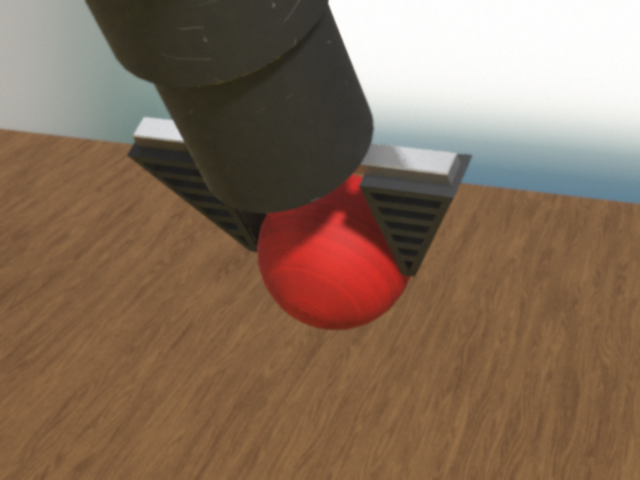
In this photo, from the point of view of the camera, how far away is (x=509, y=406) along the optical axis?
3115 mm

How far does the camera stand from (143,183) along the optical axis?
439.9cm

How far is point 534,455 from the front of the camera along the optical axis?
291.3 centimetres

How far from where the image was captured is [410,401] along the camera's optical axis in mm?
3109

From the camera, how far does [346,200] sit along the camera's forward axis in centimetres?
56.4

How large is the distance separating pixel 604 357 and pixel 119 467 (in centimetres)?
113.1

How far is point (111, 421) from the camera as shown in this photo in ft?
9.648

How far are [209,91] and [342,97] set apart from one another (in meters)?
0.047

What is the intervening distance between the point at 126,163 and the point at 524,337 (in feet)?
5.051

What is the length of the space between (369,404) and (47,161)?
1.778 metres

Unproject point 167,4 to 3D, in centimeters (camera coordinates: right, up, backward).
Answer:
(-4.2, 6.5, -44.8)

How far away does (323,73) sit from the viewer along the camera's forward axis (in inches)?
19.53

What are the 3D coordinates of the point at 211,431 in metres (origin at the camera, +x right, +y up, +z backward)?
(-0.195, -0.345, -2.926)

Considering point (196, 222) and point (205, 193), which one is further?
point (196, 222)

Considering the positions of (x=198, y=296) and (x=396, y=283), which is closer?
(x=396, y=283)

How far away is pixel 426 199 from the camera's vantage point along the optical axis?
1.709 feet

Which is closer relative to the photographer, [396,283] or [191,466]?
[396,283]

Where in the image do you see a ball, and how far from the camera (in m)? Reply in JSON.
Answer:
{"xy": [330, 261], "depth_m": 0.558}
